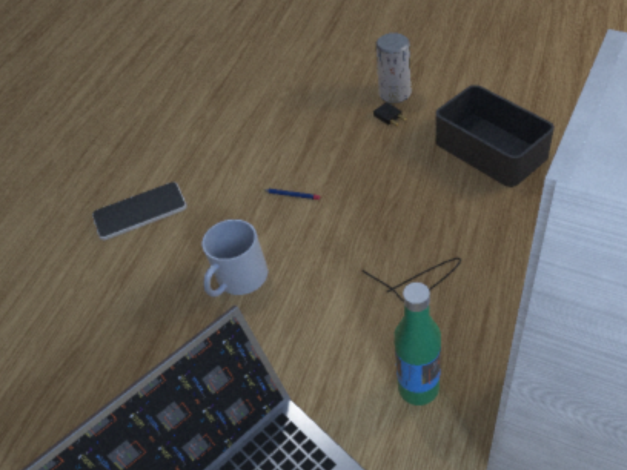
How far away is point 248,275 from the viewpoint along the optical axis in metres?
1.027

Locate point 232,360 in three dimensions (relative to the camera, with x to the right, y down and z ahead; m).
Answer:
(-0.101, 0.161, 0.821)

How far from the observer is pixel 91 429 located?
0.730m

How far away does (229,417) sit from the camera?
846mm

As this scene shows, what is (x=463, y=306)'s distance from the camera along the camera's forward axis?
97.9 centimetres

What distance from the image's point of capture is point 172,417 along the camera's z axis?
79.1 centimetres

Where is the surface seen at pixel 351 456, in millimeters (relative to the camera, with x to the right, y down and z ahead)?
(50, 298, 835)

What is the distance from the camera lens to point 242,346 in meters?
0.824

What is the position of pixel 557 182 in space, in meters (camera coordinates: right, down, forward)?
(0.159, -0.034, 0.406)

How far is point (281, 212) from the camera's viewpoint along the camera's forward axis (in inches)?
45.92

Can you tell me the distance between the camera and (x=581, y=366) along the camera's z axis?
0.531m

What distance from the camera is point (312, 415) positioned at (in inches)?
35.24
